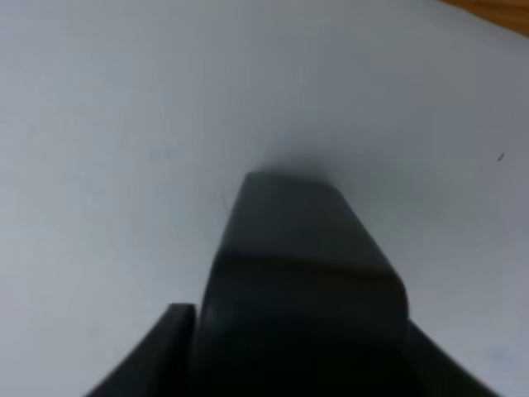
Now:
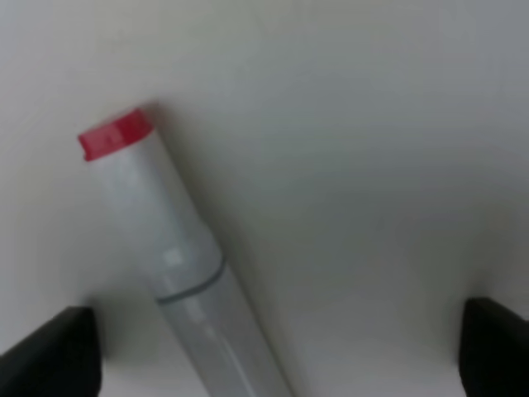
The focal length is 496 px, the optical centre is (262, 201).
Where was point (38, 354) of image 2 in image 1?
on the gripper
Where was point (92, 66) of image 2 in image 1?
out of view
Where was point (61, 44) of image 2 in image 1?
out of view
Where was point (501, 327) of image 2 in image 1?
on the gripper
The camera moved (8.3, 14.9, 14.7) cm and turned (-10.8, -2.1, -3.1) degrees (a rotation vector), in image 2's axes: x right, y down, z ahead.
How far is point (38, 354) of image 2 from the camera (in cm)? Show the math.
Same point in image 1: it moves with the camera, so can't triangulate
Estimated depth: about 9.4 cm
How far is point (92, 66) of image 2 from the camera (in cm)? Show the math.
Same point in image 1: out of view, so can't triangulate
Estimated depth: about 10.0 cm
